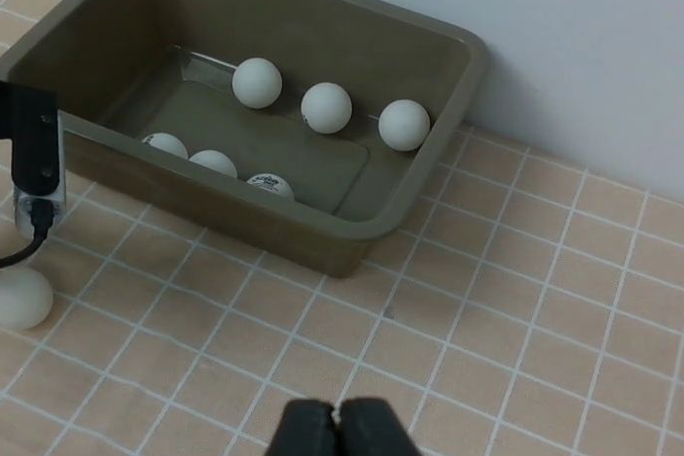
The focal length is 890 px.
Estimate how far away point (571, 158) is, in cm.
71.9
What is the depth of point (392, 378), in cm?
58.3
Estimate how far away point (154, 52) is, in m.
0.772
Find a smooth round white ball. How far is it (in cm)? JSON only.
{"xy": [22, 294], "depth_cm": 57.4}
